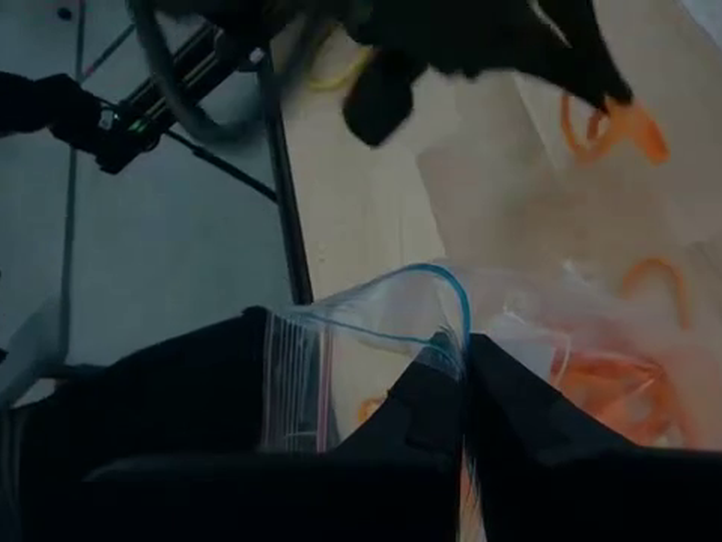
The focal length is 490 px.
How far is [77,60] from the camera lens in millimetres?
2841

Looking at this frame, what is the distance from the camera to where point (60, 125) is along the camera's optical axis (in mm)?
580

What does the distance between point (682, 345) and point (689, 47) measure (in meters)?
0.171

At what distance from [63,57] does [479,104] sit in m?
3.354

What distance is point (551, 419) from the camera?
0.062 meters

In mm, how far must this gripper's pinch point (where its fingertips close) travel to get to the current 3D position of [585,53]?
169

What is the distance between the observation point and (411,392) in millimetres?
73

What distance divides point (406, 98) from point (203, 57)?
40.5 cm

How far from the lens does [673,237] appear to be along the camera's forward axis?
0.801 ft

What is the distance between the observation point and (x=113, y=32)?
8.670 feet

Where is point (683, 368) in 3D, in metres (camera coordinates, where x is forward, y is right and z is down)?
(0.228, 0.162, 0.049)

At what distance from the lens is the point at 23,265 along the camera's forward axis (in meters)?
2.717

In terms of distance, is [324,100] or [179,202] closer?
[324,100]

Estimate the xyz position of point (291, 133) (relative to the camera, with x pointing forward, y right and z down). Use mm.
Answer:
(459, -63, -128)

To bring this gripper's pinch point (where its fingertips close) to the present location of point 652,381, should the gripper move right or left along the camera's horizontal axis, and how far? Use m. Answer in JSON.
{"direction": "right", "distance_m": 0.128}

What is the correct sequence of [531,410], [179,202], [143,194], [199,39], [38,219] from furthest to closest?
[38,219] → [143,194] → [179,202] → [199,39] → [531,410]

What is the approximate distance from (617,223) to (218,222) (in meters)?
1.668

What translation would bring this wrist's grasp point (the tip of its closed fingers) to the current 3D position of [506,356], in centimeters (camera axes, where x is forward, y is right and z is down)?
(-2.2, 0.5, -0.3)

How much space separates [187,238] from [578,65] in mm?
1832

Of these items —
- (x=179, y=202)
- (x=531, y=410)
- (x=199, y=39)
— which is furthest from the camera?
(x=179, y=202)

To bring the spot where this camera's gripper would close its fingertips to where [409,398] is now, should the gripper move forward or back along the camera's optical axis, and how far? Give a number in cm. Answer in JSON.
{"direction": "back", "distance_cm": 3.6}

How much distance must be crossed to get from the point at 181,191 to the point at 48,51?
1.922m

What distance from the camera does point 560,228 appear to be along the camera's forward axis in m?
0.283

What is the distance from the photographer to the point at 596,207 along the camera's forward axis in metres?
0.273

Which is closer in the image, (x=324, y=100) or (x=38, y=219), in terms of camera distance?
(x=324, y=100)

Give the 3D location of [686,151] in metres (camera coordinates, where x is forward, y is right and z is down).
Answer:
(0.249, 0.179, -0.066)

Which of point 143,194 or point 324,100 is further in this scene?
point 143,194
